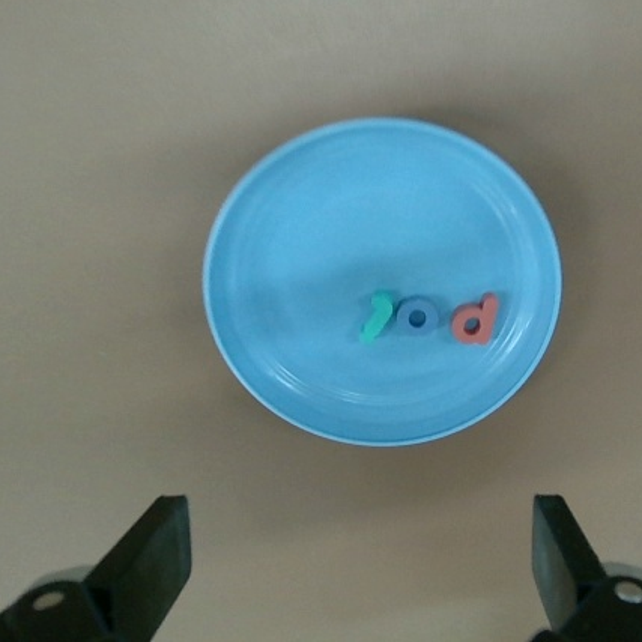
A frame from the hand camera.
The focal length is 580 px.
How far forward is the blue plate located at [321, 230], measured from the fingertips along where the gripper points?
Answer:
0.174m
By how much, and which way, is the blue plate located at [321, 230] off to the side of the gripper?
Answer:
left by 0.035m
wrist view, fingers at the blue plate located at [321, 230], up or down?
Answer:
up
